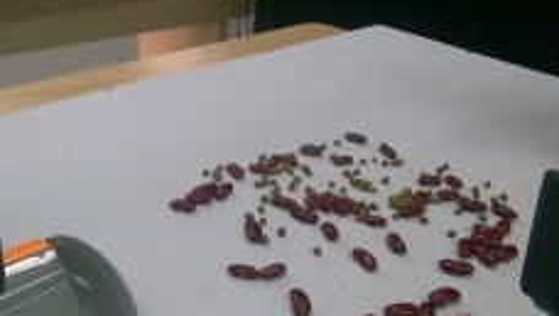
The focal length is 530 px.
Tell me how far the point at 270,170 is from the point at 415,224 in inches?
3.73

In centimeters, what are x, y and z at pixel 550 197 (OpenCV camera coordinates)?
(4.4, 0.7, 9.4)

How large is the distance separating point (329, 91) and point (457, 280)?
0.252 m

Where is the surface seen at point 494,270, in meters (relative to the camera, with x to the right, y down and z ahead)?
(0.109, 0.058, 0.289)

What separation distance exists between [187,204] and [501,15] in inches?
30.53

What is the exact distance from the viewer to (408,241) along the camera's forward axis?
303 millimetres

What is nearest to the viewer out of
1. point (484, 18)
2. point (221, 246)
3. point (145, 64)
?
point (221, 246)

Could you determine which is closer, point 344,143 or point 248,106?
point 344,143

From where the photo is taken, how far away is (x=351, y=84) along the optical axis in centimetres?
51.7

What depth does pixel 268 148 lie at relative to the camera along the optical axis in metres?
0.382

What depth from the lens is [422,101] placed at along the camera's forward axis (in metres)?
0.494

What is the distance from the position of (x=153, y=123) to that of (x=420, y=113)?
0.732 ft

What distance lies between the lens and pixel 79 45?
152.1 cm

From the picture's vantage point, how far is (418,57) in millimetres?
615

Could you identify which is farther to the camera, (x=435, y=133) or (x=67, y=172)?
(x=435, y=133)

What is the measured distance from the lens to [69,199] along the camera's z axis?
29.9 centimetres

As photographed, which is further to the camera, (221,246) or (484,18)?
(484,18)

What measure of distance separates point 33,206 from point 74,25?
1.346m

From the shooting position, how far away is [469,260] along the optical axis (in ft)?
0.967

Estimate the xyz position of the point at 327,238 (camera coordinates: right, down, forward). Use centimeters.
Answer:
(2.5, 4.5, 29.7)

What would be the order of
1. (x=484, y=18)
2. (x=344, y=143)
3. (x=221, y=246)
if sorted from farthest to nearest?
(x=484, y=18)
(x=344, y=143)
(x=221, y=246)

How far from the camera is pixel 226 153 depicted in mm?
369

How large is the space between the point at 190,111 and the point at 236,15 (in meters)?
1.475
